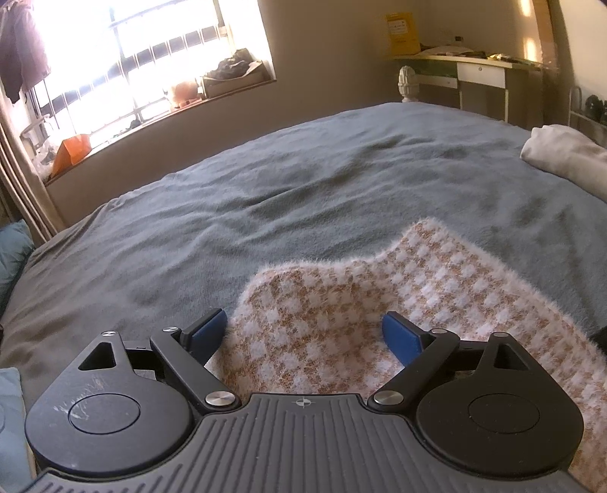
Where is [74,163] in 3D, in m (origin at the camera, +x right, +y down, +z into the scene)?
(-1.226, -0.464, 1.107)

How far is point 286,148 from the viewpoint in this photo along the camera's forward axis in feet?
2.136

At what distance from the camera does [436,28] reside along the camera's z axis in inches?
49.91

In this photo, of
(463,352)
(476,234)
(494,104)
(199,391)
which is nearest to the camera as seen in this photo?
(199,391)

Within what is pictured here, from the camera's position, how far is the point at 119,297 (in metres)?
0.332

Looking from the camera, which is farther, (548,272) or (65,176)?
(65,176)

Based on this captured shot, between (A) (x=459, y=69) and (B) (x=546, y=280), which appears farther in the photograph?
(A) (x=459, y=69)

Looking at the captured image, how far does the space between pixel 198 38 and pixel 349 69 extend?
115.3cm

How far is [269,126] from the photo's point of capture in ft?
4.563

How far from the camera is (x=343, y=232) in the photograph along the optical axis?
0.344 metres

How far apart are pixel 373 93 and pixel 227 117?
2.775ft

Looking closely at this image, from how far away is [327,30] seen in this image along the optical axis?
121.2 cm

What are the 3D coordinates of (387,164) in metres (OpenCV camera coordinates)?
(0.147, -0.152, 0.472)

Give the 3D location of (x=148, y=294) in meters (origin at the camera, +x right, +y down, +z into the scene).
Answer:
(-0.198, 0.056, 0.324)

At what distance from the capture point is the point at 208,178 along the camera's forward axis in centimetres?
61.1

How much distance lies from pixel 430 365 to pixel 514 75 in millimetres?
1436

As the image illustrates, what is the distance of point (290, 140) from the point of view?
703mm

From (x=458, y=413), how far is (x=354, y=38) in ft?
5.735

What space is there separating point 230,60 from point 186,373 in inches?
75.56

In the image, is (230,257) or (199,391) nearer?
(199,391)

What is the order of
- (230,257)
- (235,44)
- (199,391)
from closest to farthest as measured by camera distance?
(199,391)
(230,257)
(235,44)

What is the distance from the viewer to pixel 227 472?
0.038 metres

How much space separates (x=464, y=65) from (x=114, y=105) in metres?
2.207
